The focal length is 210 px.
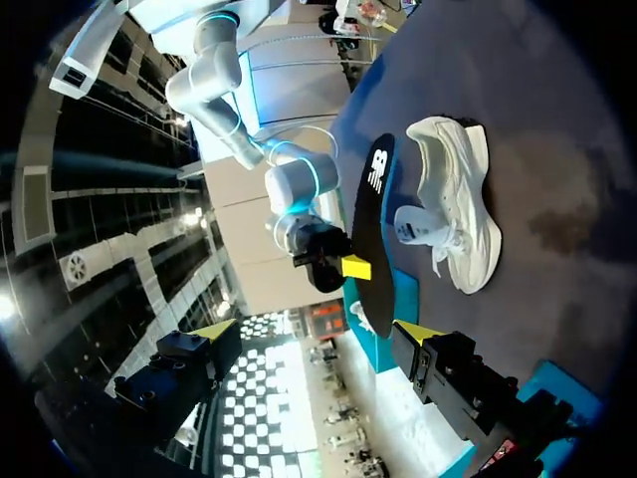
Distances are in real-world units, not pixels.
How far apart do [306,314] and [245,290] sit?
2076mm

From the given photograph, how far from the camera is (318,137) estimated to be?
2059 millimetres

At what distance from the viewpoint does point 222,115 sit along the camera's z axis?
0.475 meters

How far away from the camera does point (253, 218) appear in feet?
7.465

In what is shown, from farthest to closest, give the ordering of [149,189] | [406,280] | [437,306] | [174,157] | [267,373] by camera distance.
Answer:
[267,373]
[174,157]
[149,189]
[406,280]
[437,306]

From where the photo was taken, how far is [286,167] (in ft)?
1.406

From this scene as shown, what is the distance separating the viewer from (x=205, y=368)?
0.217 ft

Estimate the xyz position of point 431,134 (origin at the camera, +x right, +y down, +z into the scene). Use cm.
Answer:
(15.7, -14.9, 22.8)

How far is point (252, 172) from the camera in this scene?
2.069 m

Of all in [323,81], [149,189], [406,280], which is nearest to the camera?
[406,280]

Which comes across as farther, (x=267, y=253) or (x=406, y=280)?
(x=267, y=253)

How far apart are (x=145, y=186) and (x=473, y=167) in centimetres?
639.5

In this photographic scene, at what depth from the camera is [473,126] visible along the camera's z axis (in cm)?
21.4

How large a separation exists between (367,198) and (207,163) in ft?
7.301

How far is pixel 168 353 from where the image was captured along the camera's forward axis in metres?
0.059

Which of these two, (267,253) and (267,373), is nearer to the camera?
(267,253)

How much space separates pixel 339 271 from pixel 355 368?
18.543 ft

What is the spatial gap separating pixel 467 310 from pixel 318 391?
672.5 centimetres

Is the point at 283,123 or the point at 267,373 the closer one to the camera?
the point at 283,123

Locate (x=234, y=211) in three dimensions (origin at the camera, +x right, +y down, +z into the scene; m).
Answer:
(-0.914, -0.361, 2.200)

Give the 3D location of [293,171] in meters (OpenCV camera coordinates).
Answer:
(-0.050, -0.154, 0.429)

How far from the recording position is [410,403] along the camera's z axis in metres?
2.238

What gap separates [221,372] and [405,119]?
1.800 feet
